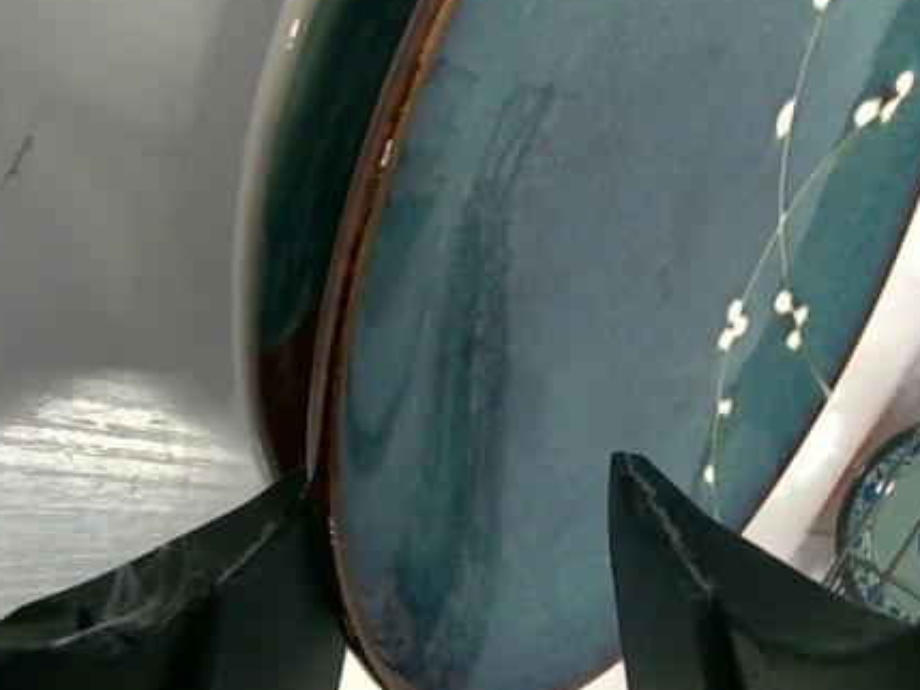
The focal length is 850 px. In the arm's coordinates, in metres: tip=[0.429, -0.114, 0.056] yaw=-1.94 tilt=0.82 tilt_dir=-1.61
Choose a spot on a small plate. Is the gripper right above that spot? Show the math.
Small plate: at (888, 502)
Spot straight below the gripper: (454, 442)
Error right in the picture ≈ 0.318 m
Error up in the picture ≈ -0.247 m
Picture right, in the arm's axes = (cos(yaw), sin(yaw)) = (cos(-1.94), sin(-1.94)) = (-0.361, -0.933)
Picture up, in the arm's axes = (-sin(yaw), cos(yaw)) = (0.933, -0.361)
Move = error right × picture right + error up × picture up = 0.318 × (-0.361, -0.933) + (-0.247) × (0.933, -0.361) = (-0.345, -0.208) m
New position = tip + move = (0.429, -0.114) + (-0.345, -0.208) = (0.084, -0.322) m
Length of the move = √((-0.345)² + (-0.208)²) = 0.403 m
Lined up (within 0.02 m)? 0.403 ≥ 0.02, so no
